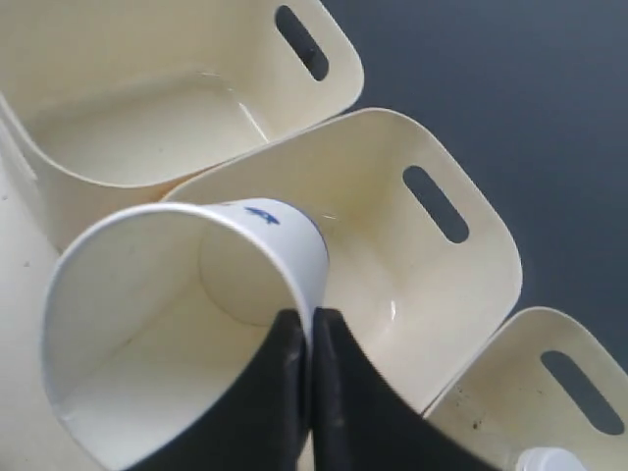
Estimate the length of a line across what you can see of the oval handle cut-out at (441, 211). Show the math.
Real size: about 7.5 cm
Endpoints: (408, 168), (464, 240)
Size in the image = sqrt((464 - 408)^2 + (240 - 168)^2) = 91 px
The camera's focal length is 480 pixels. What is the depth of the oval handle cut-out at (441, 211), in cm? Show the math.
Distance = focal length * real size / size in the image = 480 * 7.5 / 91 = 39.6 cm
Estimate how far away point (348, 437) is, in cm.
6.7
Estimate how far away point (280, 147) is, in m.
0.312
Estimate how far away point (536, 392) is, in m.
0.392
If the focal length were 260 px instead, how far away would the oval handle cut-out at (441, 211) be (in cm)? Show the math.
Distance = focal length * real size / size in the image = 260 * 7.5 / 91 = 21.4 cm
